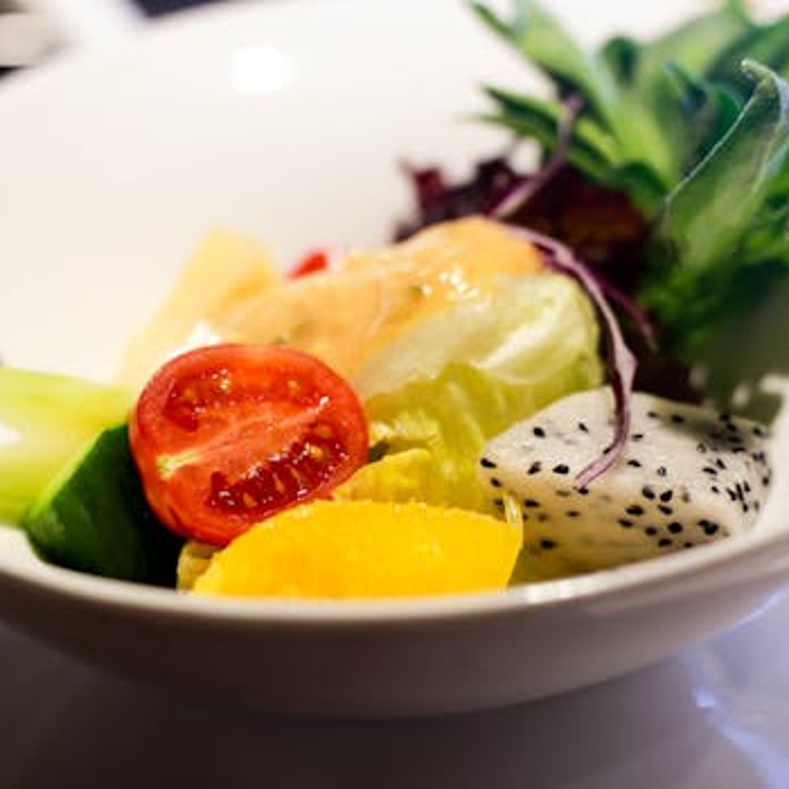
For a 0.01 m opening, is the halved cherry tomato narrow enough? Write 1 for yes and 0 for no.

0

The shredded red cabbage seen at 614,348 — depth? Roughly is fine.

0.33 m

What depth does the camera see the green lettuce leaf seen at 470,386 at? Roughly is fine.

0.32 m

